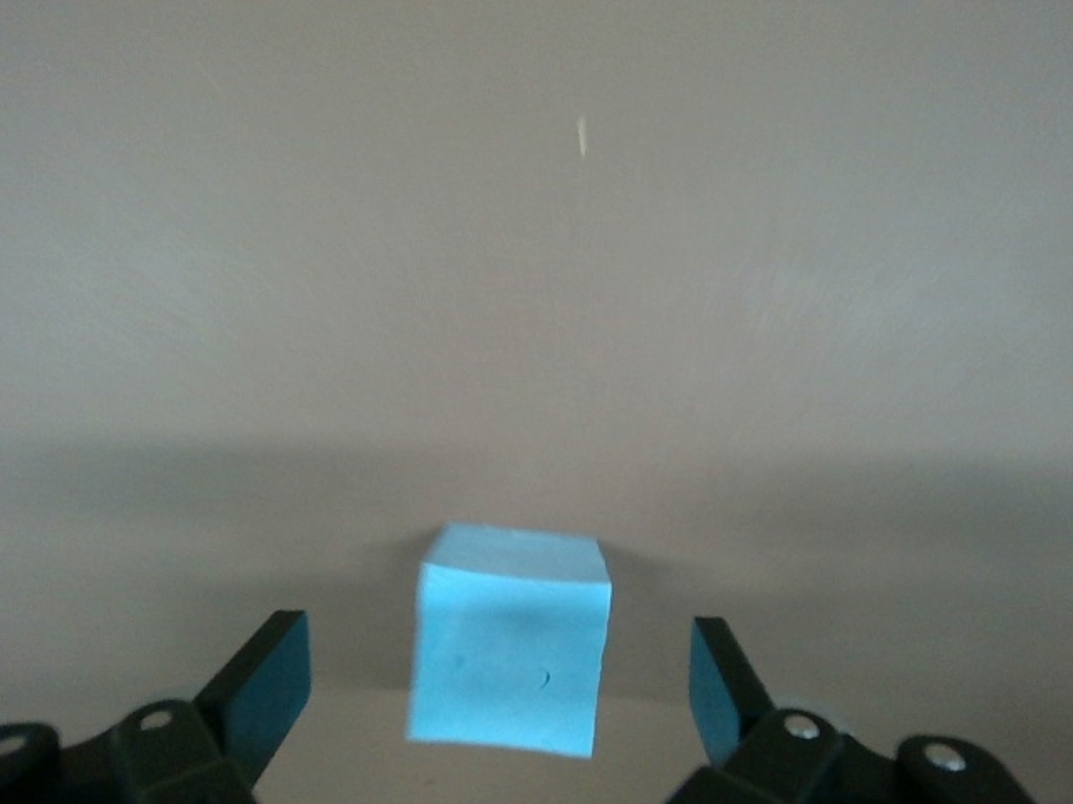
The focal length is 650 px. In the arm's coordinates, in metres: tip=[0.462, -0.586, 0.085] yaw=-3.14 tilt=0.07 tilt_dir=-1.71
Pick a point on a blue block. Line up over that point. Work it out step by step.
Blue block: pixel (512, 644)
Going straight down, the gripper lands at: (504, 631)
Offset right in the picture ≈ 0.002 m
Offset up in the picture ≈ -0.003 m
Picture right, in the arm's axes = (cos(yaw), sin(yaw)) = (cos(-3.14), sin(-3.14)) = (-1.000, -0.002)
Picture up, in the arm's axes = (-sin(yaw), cos(yaw)) = (0.002, -1.000)
Move = offset right * picture right + offset up * picture up = 0.002 * (-1.000, -0.002) + (-0.003) * (0.002, -1.000) = (-0.002, 0.003) m
Goal = tip + move = (0.462, -0.586) + (-0.002, 0.003) = (0.460, -0.583) m
Distance to move = sqrt((-0.002)^2 + 0.003^2) = 0.004 m
Lined up already (within 0.02 m)? 0.004 < 0.02, so yes
